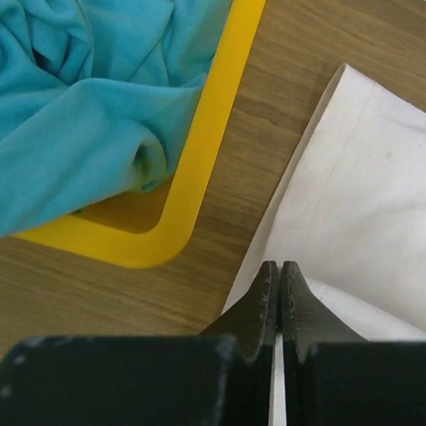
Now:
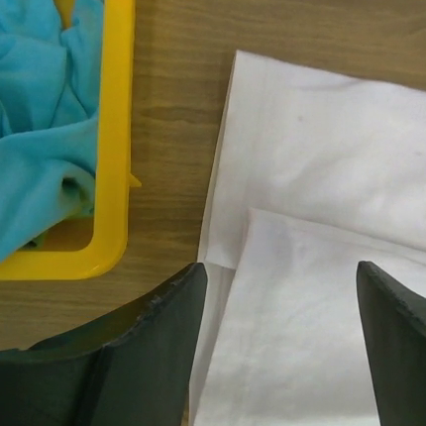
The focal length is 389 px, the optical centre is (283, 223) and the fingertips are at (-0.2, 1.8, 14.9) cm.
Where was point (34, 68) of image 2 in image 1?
[132, 14]
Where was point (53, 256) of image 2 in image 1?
[103, 229]
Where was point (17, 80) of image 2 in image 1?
[110, 21]
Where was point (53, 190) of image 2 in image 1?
[128, 155]
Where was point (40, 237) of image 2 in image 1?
[94, 204]
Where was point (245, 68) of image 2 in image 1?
[349, 85]
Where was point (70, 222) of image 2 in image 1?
[123, 196]
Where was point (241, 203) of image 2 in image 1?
[305, 225]
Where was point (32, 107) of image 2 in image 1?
[115, 56]
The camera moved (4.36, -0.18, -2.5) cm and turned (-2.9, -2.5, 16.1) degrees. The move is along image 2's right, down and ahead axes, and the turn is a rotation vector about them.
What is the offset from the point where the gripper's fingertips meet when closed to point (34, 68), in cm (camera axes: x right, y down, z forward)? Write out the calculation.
In image 1: (132, 14)
Lens distortion: small
With the camera's turn undone = (132, 14) rotated by (2.9, 2.5, -16.1) degrees = (93, 41)
Parallax in x = 93 - 34 = 59 px
Pixels from centre = 93 - 283 = -190 px
Depth = (focal length · move right - pixels from centre · move ahead) / parallax = (389 · 4.36 - (-190) · (-2.5)) / 59 = (1696.04 - 475) / 59 = 1221.04 / 59 = 20.7 cm
Right of the camera ≈ -13.5 cm
Down from the camera ≈ -8.3 cm
From the fingertips = (right, down, depth) - fingertips = (-13.5, -8.3, 20.7) - (-0.2, 1.8, 14.9) = (-13.3, -10.1, 5.8) cm
If I closed now, would that point be between the fingertips? no
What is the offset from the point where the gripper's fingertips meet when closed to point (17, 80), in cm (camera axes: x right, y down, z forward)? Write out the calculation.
In image 1: (110, 21)
Lens distortion: small
With the camera's turn undone = (110, 21) rotated by (2.9, 2.5, -16.1) degrees = (74, 55)
Parallax in x = 74 - 17 = 57 px
Pixels from centre = 74 - 283 = -209 px
Depth = (focal length · move right - pixels from centre · move ahead) / parallax = (389 · 4.36 - (-209) · (-2.5)) / 57 = (1696.04 - 522.5) / 57 = 1173.54 / 57 = 20.6 cm
Right of the camera ≈ -14.3 cm
Down from the camera ≈ -7.7 cm
From the fingertips = (right, down, depth) - fingertips = (-14.3, -7.7, 20.6) - (-0.2, 1.8, 14.9) = (-14.1, -9.5, 5.7) cm
If I closed now, would that point be between the fingertips? no
